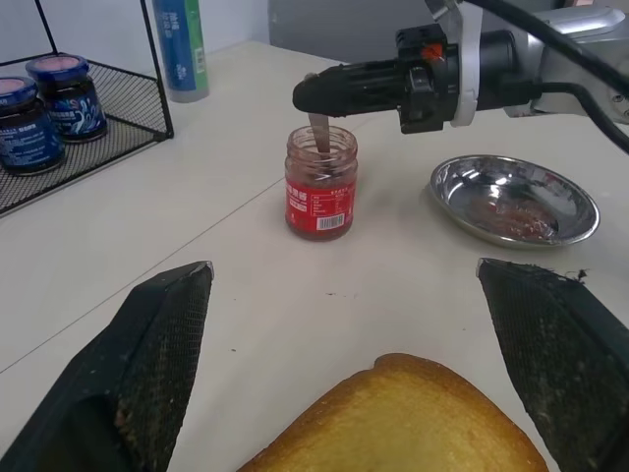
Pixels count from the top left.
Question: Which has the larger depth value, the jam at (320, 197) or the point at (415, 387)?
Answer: the jam at (320, 197)

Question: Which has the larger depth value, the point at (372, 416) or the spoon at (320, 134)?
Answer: the spoon at (320, 134)

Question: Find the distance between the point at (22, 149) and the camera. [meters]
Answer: roughly 0.362 m

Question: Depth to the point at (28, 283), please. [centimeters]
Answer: roughly 27.4 cm

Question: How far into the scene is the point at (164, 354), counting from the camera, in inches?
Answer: roughly 2.7 in

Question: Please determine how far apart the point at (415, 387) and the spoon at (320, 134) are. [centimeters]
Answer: roughly 18.2 cm

